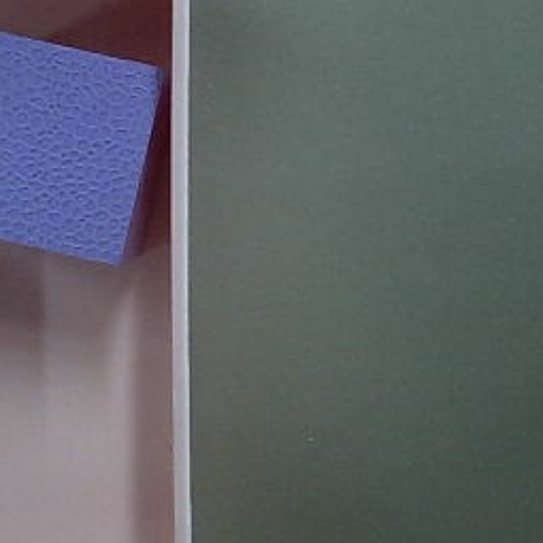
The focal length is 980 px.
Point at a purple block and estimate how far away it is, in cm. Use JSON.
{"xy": [50, 122], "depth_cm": 29.6}
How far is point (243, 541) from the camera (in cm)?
35.6
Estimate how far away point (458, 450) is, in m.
0.354
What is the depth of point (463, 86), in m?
0.354
